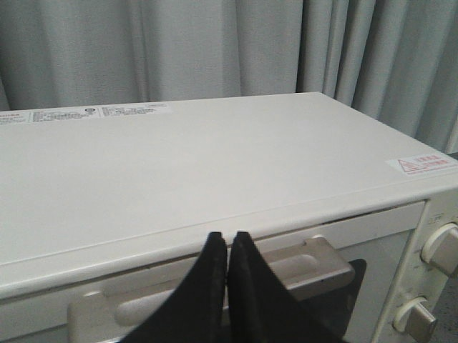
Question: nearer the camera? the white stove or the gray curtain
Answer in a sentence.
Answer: It's the white stove.

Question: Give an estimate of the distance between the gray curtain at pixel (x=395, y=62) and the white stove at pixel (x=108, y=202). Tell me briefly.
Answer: About 23.6 inches apart.

